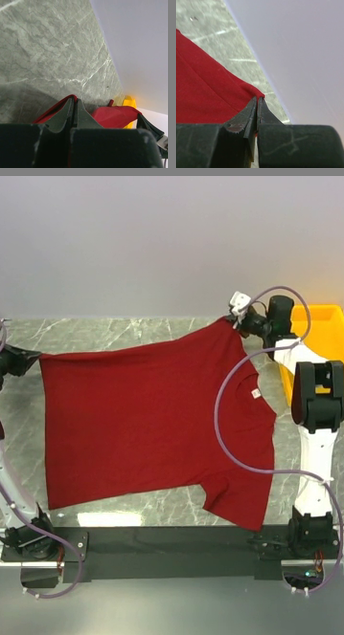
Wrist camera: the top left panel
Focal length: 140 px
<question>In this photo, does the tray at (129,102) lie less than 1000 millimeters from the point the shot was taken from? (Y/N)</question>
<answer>Y</answer>
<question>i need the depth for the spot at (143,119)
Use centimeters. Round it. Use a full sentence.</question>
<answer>From where the picture was taken, the spot at (143,119) is about 62 centimeters away.</answer>
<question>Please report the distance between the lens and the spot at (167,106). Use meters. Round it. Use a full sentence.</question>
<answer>From the viewpoint of this photo, the spot at (167,106) is 0.79 meters away.</answer>
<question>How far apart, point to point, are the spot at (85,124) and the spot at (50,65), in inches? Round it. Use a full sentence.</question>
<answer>Taking depth into account, the spot at (85,124) and the spot at (50,65) are 6 inches apart.</answer>
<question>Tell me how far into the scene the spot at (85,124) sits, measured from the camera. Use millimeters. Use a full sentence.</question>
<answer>Looking through the camera, the spot at (85,124) is about 79 millimeters away.</answer>
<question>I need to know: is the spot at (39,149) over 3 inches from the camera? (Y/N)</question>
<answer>N</answer>
